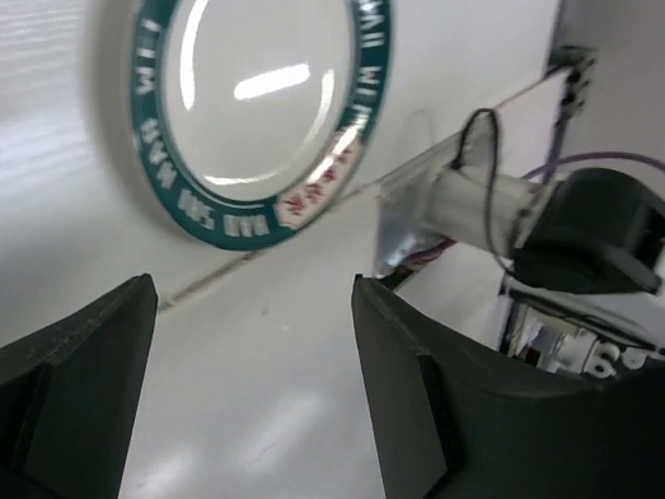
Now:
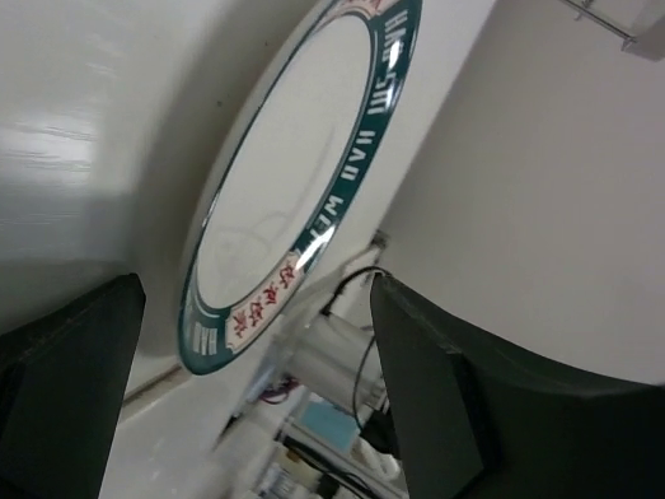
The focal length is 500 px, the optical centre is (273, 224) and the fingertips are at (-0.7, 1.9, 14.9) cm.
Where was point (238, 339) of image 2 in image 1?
[297, 217]
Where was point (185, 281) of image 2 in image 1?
[160, 197]
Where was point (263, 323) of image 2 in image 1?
[327, 199]
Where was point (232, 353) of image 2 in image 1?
[291, 229]
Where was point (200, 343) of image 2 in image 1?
[239, 228]
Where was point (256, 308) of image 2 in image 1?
[312, 189]
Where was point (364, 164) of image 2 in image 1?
[386, 26]
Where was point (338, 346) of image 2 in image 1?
[475, 194]
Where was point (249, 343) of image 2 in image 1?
[314, 217]
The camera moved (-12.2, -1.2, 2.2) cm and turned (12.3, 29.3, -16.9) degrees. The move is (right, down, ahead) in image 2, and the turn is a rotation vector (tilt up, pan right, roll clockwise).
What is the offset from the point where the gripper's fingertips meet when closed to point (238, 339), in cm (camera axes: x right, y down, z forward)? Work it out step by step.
In image 1: (297, 217)
Lens distortion: small
Corrected for the turn = (297, 217) rotated by (-12.3, -29.3, 16.9) degrees = (7, 298)
Disparity in x = 7 - 238 = -231 px
Pixels from centre = 7 - 273 = -266 px
Depth = (focal length × move right - pixels from centre × move ahead) / disparity = (500 × (-12.2) - (-266) × 2.2) / (-231) = (-6100 - (-585.2)) / (-231) = -5514.8 / (-231) = 23.9 cm
Right of the camera = (x - centre x) × depth / focal length = (238 - 273) × 23.9 / 500 = -1.7 cm
Down from the camera = (y - centre y) × depth / focal length = (339 - 224) × 23.9 / 500 = 5.5 cm
Offset = (right, down, depth) - fingertips = (-1.7, 5.5, 23.9) - (-0.7, 1.9, 14.9) = (-1.0, 3.6, 9.0) cm
Is that point where the fingertips would close? no
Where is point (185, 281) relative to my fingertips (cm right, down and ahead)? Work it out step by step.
In image 1: (160, 197)
Lens distortion: small
Corrected for the turn = (160, 197) rotated by (-12.3, -29.3, 16.9) degrees = (-175, 226)
Disparity in x = -175 - 185 = -360 px
Pixels from centre = -175 - 273 = -448 px
Depth = (focal length × move right - pixels from centre × move ahead) / disparity = (500 × (-12.2) - (-448) × 2.2) / (-360) = (-6100 - (-985.6)) / (-360) = -5114.4 / (-360) = 14.2 cm
Right of the camera = (x - centre x) × depth / focal length = (185 - 273) × 14.2 / 500 = -2.5 cm
Down from the camera = (y - centre y) × depth / focal length = (281 - 224) × 14.2 / 500 = 1.6 cm
Offset = (right, down, depth) - fingertips = (-2.5, 1.6, 14.2) - (-0.7, 1.9, 14.9) = (-1.8, -0.3, -0.7) cm
Is that point where the fingertips would close? yes
